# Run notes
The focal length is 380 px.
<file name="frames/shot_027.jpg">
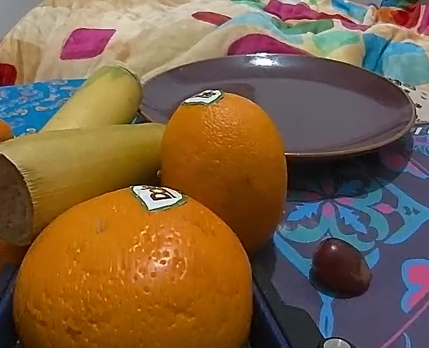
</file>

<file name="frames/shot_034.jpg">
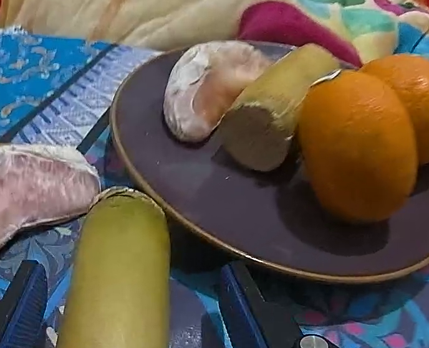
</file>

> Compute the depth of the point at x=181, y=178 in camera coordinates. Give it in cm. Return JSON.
{"answer_cm": 17}
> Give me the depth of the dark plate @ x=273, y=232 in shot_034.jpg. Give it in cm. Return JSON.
{"answer_cm": 16}
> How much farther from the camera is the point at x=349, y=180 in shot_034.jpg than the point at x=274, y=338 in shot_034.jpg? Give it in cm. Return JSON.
{"answer_cm": 6}
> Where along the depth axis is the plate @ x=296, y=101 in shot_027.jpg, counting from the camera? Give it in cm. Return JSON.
{"answer_cm": 29}
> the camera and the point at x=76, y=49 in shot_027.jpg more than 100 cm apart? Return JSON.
{"answer": false}
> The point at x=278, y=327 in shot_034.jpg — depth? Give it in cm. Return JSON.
{"answer_cm": 9}
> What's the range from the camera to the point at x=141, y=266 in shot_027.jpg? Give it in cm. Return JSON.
{"answer_cm": 8}
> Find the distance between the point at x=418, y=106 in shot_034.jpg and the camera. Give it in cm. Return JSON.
{"answer_cm": 17}
